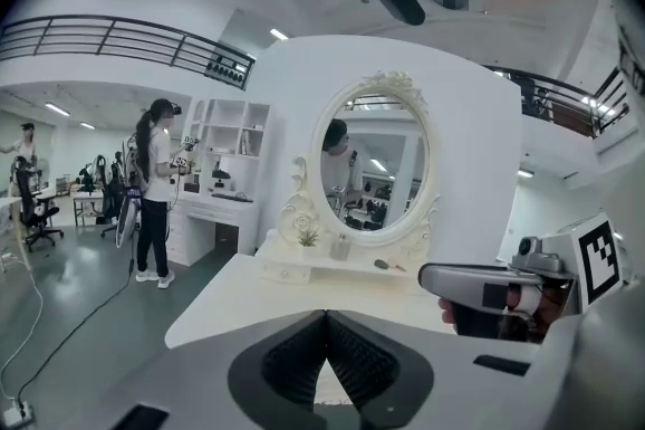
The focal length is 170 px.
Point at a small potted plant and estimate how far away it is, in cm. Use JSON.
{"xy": [307, 237], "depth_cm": 52.0}
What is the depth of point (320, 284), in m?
0.572
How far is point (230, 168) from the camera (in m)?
2.480
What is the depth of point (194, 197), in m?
1.536
